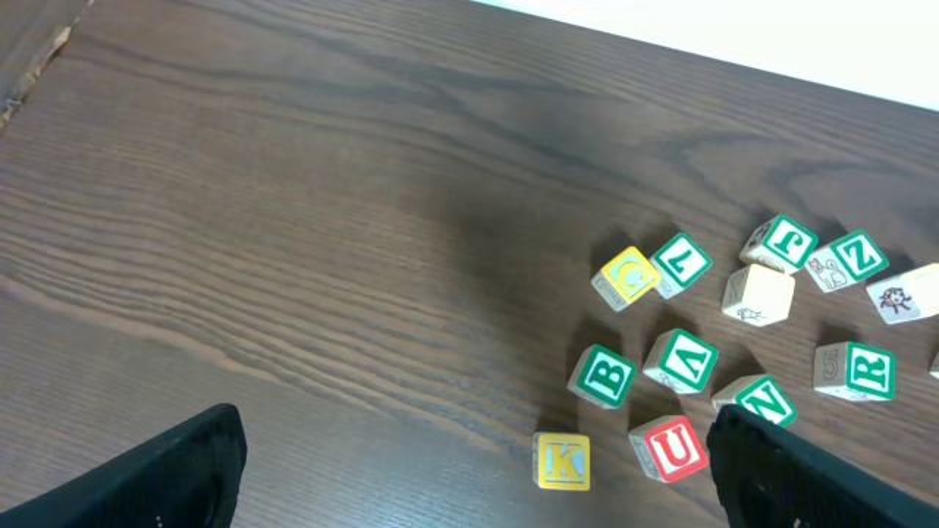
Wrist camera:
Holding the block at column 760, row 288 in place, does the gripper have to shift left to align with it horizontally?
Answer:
No.
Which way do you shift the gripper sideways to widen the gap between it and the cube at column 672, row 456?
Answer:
Left.
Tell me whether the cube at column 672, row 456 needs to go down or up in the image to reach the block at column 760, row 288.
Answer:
Up.
